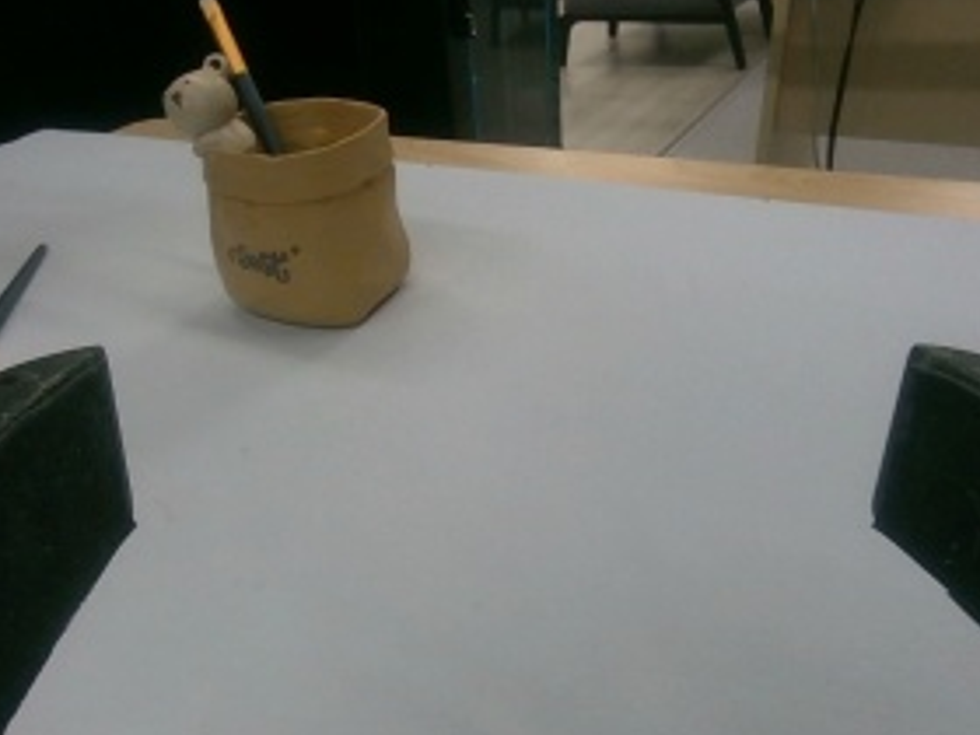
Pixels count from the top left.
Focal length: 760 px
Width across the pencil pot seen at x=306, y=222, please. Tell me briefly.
To grasp the pencil pot seen at x=306, y=222, the gripper must open about 7.7cm.
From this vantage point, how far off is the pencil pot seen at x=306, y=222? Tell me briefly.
The distance from the camera to the pencil pot seen at x=306, y=222 is 29.5cm.
